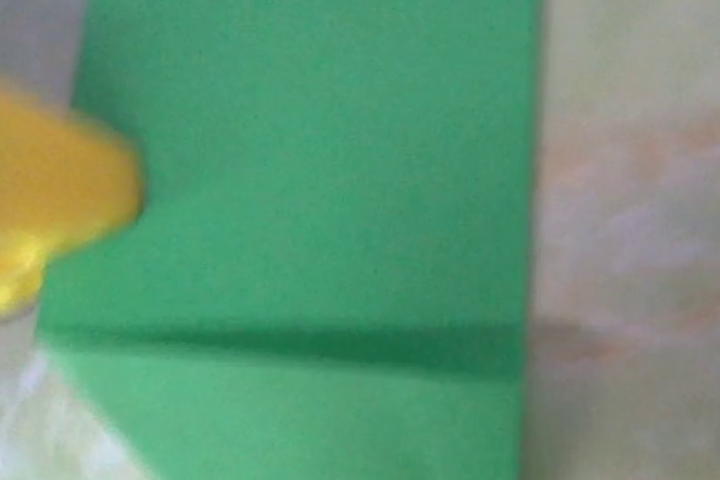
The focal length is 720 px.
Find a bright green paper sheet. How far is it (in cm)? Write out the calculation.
Pixel: (297, 336)
Edge pixels: (45, 294), (524, 317)
Size in the image = √((524 - 45)² + (317 - 294)²) = 480 px
Actual size ≈ 9.7 cm
Distance from the camera = focal length × actual size / size in the image = 720 × 9.7 / 480 = 14.5 cm
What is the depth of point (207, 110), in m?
0.154
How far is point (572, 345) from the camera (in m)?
0.148
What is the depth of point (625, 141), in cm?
14.9
